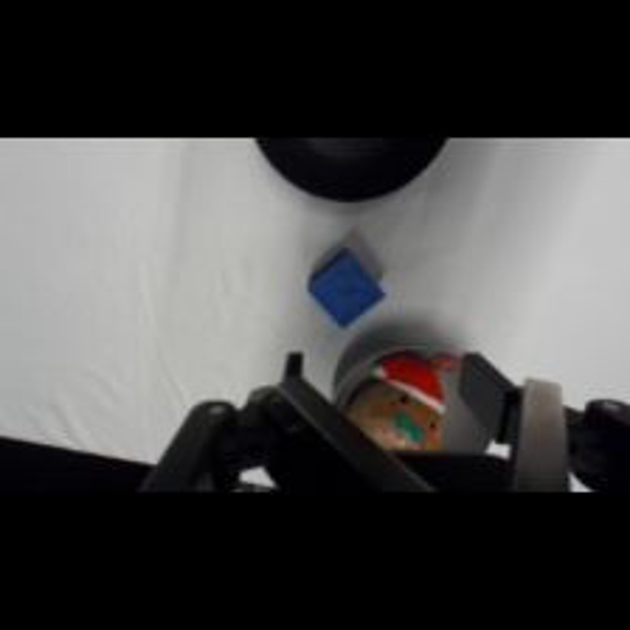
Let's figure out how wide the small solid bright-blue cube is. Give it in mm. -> 51
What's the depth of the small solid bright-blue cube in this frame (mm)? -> 328
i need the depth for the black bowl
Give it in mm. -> 332
